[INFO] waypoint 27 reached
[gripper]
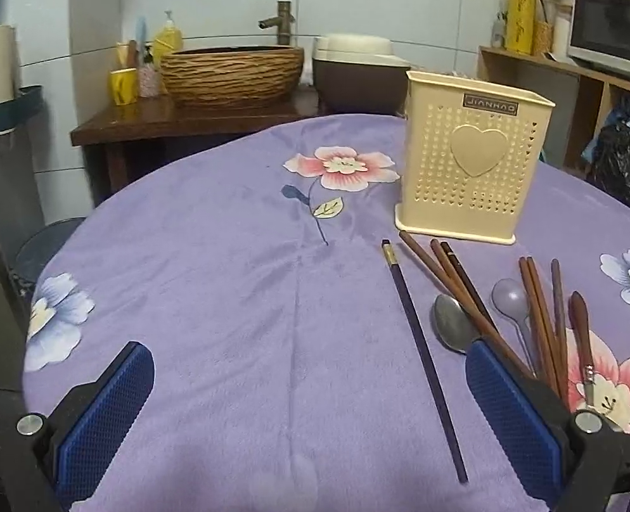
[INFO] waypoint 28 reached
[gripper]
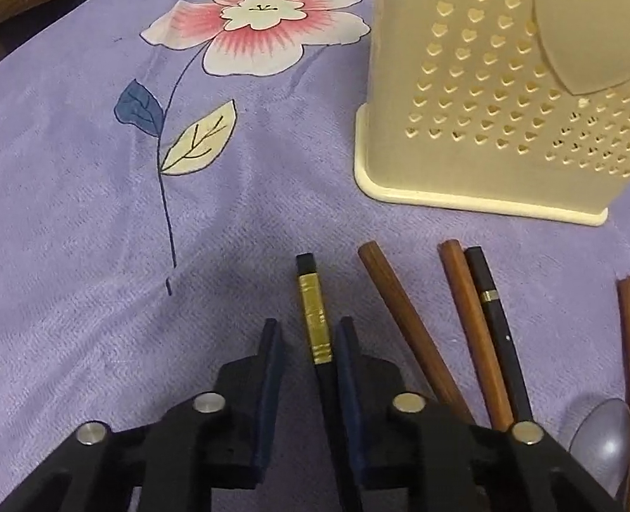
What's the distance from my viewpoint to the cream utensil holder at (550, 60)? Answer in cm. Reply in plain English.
It's 8.9 centimetres away.
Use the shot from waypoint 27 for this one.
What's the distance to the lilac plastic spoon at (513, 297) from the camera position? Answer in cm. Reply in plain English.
The camera is 28.4 centimetres from the lilac plastic spoon at (513, 297).
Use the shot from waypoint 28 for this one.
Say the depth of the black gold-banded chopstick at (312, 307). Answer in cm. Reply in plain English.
The black gold-banded chopstick at (312, 307) sits about 12.8 centimetres away.
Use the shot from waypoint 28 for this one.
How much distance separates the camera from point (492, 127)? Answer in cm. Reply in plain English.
It's roughly 11.9 centimetres from the lens.
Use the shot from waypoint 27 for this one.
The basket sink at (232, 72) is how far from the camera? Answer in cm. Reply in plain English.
78.7 centimetres.
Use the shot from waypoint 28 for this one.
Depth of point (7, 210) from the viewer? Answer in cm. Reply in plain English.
Somewhere near 15.1 centimetres.
